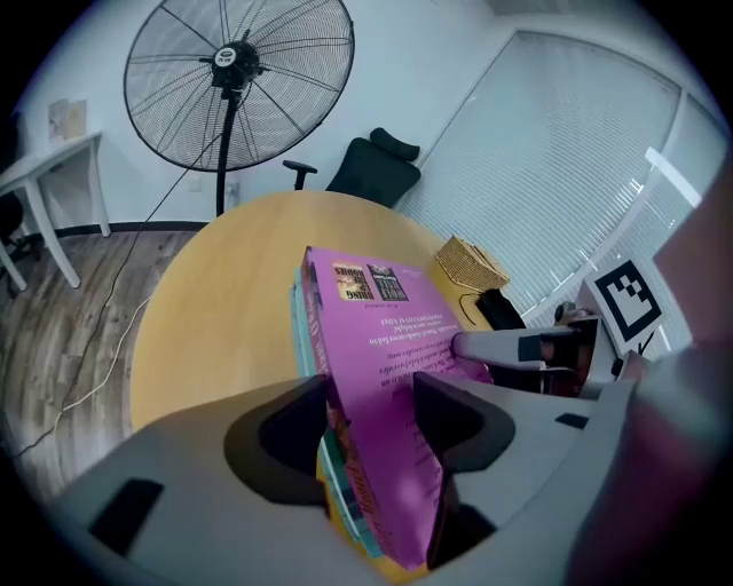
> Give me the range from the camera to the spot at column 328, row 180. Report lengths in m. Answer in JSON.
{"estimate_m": 1.065}
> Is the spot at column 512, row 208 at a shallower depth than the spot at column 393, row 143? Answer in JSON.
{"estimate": true}
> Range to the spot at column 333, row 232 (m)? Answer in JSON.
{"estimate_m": 0.307}
